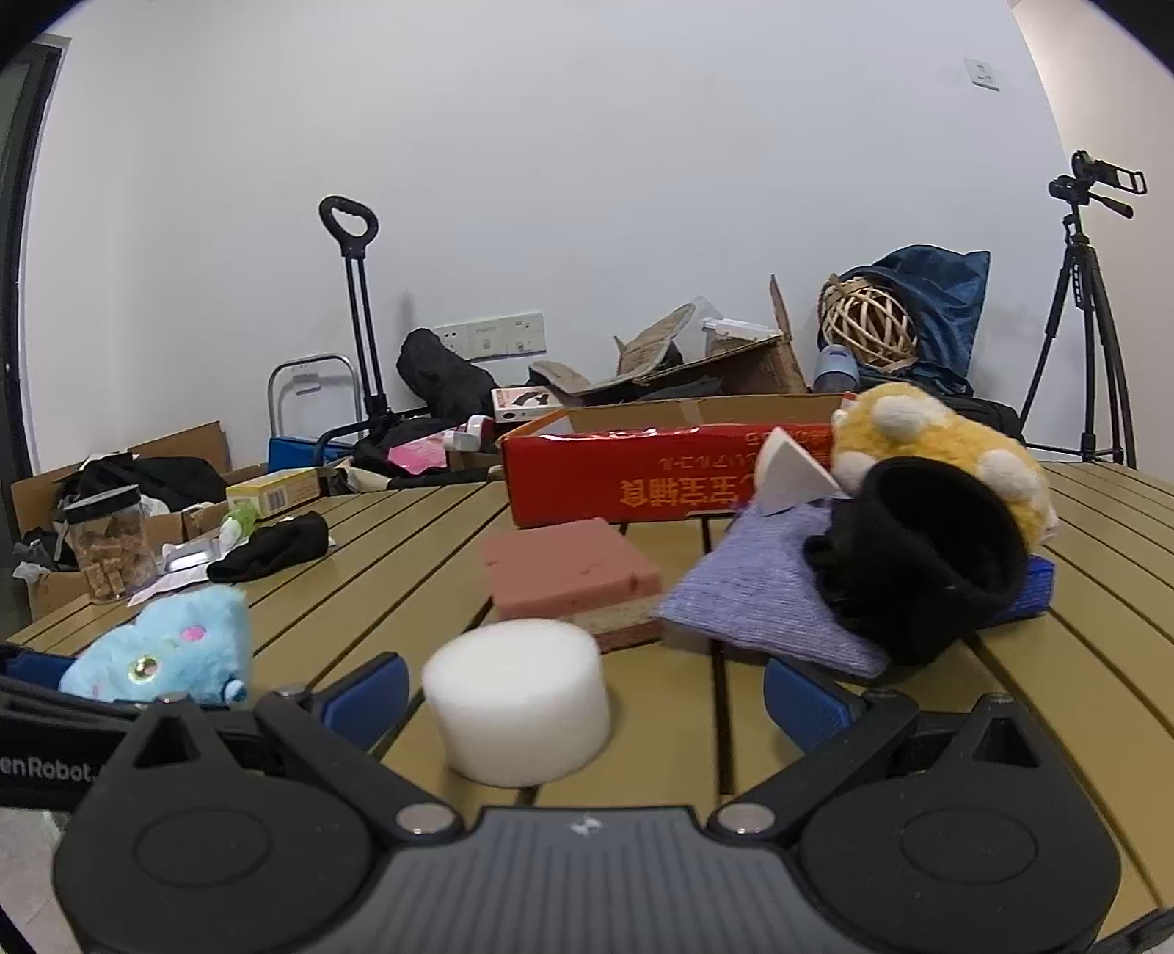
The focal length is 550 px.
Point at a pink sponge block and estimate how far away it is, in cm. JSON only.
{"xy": [569, 577], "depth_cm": 23.1}
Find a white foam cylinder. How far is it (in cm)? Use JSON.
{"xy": [517, 696], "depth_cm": 15.0}
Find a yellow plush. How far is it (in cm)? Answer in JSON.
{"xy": [946, 448], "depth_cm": 17.8}
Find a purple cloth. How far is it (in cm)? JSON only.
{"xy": [771, 601], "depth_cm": 20.4}
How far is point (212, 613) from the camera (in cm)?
16.3
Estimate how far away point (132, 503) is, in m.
0.366
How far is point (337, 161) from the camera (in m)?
1.051
